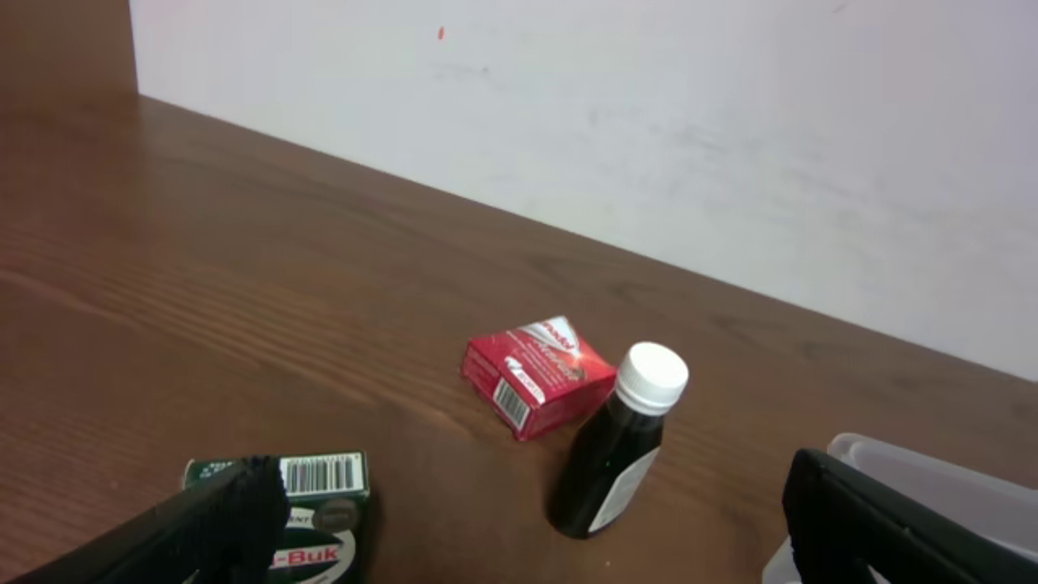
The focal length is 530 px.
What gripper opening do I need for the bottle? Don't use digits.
Four centimetres
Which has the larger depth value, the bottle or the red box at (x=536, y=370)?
The red box
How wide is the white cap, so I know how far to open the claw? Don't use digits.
Three centimetres
